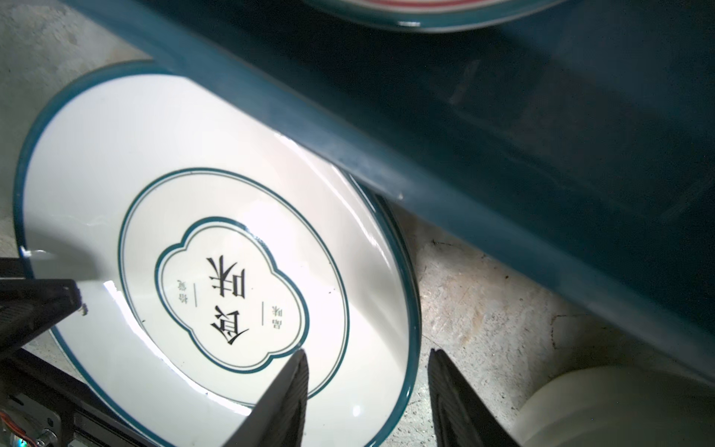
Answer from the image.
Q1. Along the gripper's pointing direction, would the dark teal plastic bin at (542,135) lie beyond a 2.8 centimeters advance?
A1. Yes

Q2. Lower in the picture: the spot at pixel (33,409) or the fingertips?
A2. The spot at pixel (33,409)

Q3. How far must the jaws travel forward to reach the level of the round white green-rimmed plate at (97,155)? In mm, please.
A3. Approximately 53 millimeters

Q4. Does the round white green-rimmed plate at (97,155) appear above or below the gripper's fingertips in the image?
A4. Above

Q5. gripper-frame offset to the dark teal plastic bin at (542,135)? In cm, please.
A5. Right: 7.1 centimeters; up: 7.1 centimeters; forward: 4.1 centimeters

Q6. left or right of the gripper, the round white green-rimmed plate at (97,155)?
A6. Left

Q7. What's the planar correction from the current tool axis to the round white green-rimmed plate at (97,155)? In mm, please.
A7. Left: 121 millimeters; up: 61 millimeters

